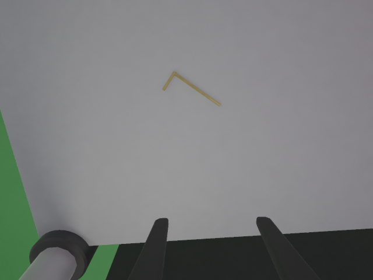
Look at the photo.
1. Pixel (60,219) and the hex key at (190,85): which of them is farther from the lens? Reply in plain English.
In terms of distance to the camera, between pixel (60,219) and the hex key at (190,85) the larger belongs to pixel (60,219).
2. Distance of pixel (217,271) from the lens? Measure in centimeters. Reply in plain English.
Pixel (217,271) sits 63.1 cm from the camera.
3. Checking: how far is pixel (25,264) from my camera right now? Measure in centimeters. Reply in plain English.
The distance between the lens and pixel (25,264) is 115.3 cm.
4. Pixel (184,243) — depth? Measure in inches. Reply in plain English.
Seen from the camera, pixel (184,243) lies at a depth of 29.2 in.
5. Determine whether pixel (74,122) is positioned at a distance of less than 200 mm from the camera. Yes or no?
no
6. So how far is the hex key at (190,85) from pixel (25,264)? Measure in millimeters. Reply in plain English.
From the hex key at (190,85) to pixel (25,264) it is 1400 mm.
